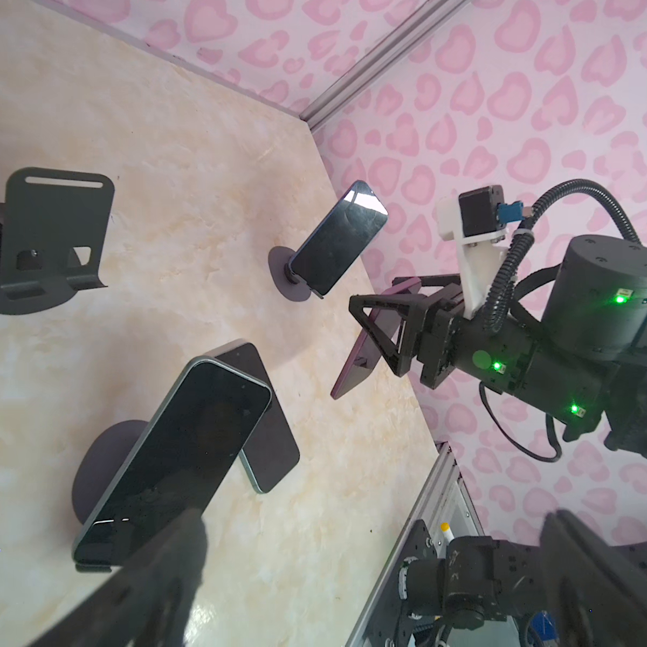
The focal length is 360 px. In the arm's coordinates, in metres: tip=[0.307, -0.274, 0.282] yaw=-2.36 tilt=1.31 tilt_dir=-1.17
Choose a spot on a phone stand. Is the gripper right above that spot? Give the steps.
Phone stand: pixel (4, 250)
Going straight down, the gripper lands at: (5, 585)
Error right in the image ≈ -0.093 m
Error up in the image ≈ 0.150 m
Image right, in the arm's axes = (cos(yaw), sin(yaw)) = (cos(-2.36), sin(-2.36)) = (-0.710, -0.704)
Image up, in the arm's axes = (-sin(yaw), cos(yaw)) = (0.704, -0.710)
Move = error right × image right + error up × image up = -0.093 × (-0.710, -0.704) + 0.150 × (0.704, -0.710) = (0.172, -0.041) m
Target = tip + move = (0.307, -0.274) + (0.172, -0.041) = (0.479, -0.315) m
Distance to move = √(0.172² + (-0.041)²) = 0.177 m
Lined up (within 0.02 m)? 0.177 ≥ 0.02, so no
